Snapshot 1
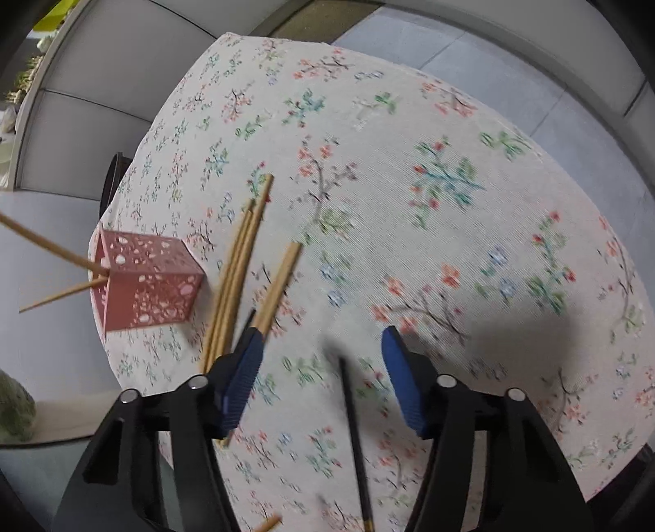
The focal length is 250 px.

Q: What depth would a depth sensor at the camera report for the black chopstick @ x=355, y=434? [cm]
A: 14.7
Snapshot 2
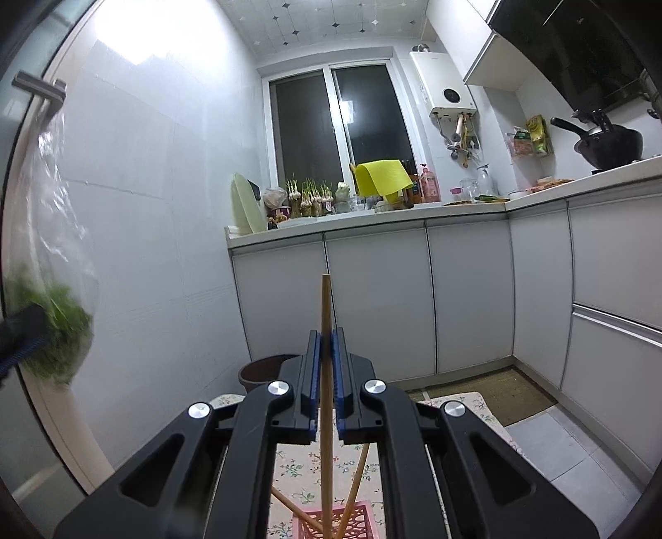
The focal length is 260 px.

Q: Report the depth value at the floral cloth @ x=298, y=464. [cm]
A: 34.1
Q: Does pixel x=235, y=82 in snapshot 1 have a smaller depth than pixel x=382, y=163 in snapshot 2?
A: yes
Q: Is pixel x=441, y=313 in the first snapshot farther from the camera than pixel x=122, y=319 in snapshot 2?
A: no
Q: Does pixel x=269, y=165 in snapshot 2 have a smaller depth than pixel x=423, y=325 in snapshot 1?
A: no
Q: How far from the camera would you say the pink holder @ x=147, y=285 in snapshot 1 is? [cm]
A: 17.3
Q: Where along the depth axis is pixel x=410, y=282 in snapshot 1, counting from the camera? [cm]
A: 13.6
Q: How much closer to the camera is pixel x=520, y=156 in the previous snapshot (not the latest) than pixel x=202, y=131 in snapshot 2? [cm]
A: 73.4
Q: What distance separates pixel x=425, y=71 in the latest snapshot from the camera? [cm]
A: 119.6
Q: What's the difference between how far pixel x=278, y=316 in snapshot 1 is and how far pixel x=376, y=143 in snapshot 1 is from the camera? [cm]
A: 3.2
